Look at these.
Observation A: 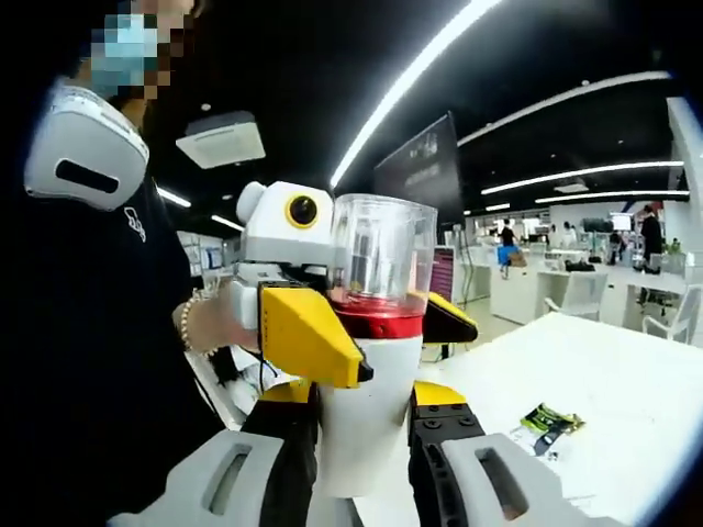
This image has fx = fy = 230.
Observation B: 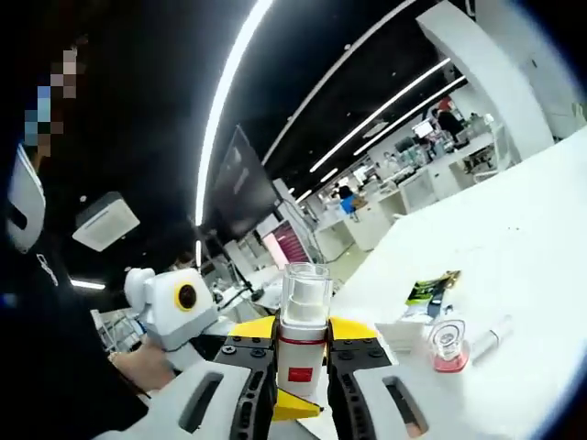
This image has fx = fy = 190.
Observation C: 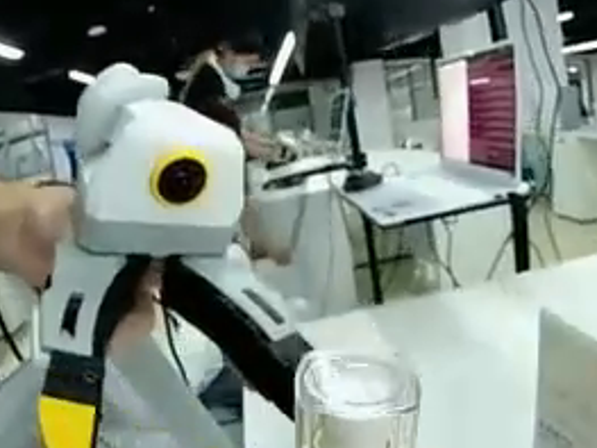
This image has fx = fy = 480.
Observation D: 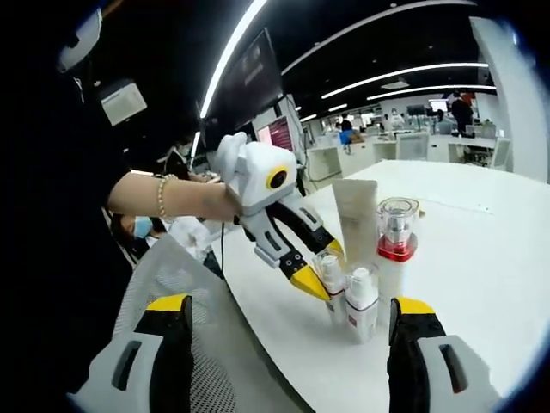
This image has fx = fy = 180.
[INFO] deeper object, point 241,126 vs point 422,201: point 241,126
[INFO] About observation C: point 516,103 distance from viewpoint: 0.70 m
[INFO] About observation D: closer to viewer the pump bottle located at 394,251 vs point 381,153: the pump bottle located at 394,251
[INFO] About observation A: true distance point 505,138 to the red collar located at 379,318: 4.05 m
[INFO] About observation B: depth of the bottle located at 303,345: 0.09 m
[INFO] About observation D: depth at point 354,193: 0.18 m
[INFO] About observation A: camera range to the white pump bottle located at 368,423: 0.08 m
